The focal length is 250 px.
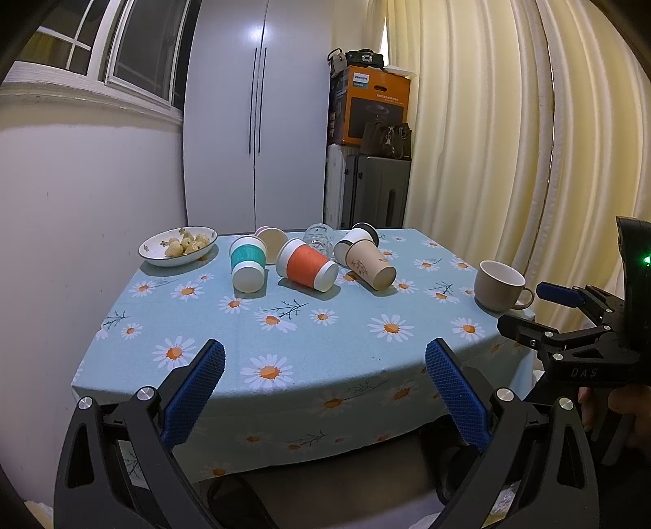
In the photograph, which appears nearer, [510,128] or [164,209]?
[510,128]

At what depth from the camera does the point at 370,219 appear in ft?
4.641

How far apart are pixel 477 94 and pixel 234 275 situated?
1312 millimetres

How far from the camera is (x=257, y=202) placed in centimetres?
167.3

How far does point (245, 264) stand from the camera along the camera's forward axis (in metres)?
0.391

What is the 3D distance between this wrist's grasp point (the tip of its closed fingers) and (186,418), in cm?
8.1

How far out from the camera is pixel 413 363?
29.5cm

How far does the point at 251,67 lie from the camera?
119.9 cm

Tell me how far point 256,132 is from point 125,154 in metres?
0.947

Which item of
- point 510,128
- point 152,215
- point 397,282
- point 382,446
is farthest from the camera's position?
point 152,215

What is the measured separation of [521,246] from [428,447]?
0.812 metres

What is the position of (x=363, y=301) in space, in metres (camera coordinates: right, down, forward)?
(0.062, 0.048, 0.415)

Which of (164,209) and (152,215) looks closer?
(152,215)

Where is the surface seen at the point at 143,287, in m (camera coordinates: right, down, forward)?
(-0.360, 0.029, 0.397)

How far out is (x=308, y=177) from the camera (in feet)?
5.538

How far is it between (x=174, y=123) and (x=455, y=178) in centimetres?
169.1

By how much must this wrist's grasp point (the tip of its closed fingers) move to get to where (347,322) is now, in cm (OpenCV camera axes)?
(3.1, 3.9, 23.3)

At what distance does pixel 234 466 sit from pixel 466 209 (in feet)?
4.340

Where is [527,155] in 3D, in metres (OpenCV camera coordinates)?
(0.761, -0.445, 0.645)

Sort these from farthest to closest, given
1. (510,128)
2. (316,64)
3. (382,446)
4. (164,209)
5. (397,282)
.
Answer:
(316,64)
(164,209)
(510,128)
(382,446)
(397,282)

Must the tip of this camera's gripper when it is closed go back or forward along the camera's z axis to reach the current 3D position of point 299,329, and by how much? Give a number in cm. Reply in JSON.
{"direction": "forward", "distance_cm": 21.3}

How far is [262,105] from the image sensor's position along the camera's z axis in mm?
1358

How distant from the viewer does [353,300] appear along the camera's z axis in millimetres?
419

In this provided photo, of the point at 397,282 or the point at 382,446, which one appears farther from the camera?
the point at 382,446

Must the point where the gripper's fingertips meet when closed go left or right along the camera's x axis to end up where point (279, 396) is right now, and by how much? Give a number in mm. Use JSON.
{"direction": "left", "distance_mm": 52}

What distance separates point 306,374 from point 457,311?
0.285 m

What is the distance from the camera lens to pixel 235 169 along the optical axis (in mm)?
1520
